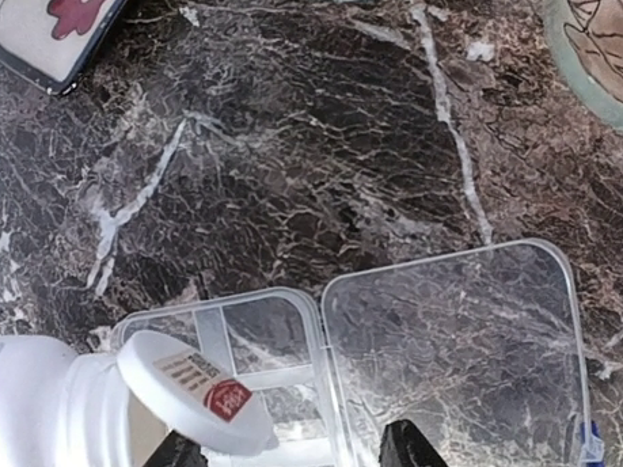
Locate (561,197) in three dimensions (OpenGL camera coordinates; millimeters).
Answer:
(75, 10, -125)

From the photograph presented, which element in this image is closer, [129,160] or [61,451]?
[61,451]

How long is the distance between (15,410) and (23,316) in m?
0.11

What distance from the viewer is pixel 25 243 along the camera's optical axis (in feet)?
0.54

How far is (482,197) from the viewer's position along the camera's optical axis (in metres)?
0.13

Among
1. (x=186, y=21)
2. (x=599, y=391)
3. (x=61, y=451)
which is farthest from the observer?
(x=186, y=21)

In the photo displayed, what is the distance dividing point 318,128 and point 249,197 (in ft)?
0.10

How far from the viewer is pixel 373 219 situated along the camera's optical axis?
137 millimetres

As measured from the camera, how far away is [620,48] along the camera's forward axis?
0.08 metres

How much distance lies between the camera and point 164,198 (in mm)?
150

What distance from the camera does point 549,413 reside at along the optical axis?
4.90 inches

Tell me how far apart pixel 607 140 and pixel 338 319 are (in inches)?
3.95

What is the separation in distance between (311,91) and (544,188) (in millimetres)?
78

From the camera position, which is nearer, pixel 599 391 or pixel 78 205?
pixel 599 391

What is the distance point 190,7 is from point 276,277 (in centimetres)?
10.1

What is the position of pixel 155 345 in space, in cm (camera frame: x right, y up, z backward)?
(-3.3, -2.4, -9.4)

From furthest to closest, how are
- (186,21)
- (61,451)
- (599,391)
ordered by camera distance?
(186,21), (599,391), (61,451)

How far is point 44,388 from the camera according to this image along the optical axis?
8.2 cm

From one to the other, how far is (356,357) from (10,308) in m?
0.14

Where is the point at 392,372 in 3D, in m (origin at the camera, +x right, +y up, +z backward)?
(0.025, -0.042, -0.134)

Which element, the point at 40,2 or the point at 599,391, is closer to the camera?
the point at 599,391

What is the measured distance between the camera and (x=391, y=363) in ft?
0.44

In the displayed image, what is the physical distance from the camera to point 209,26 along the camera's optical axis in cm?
14.9
